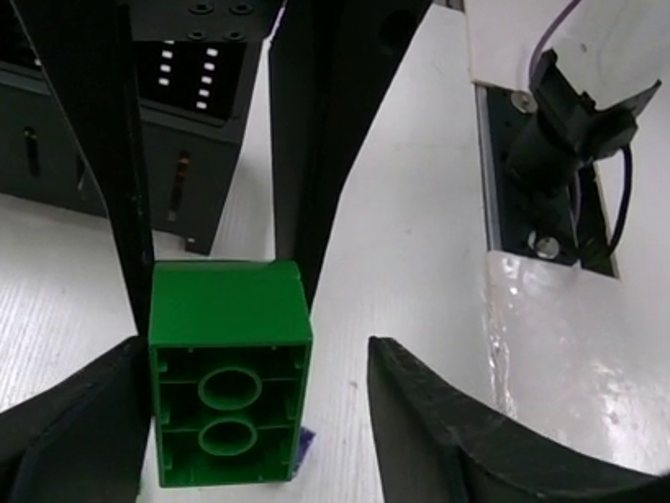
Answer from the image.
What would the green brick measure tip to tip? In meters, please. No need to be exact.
Around 0.05 m
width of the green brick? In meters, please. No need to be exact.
Around 0.03 m
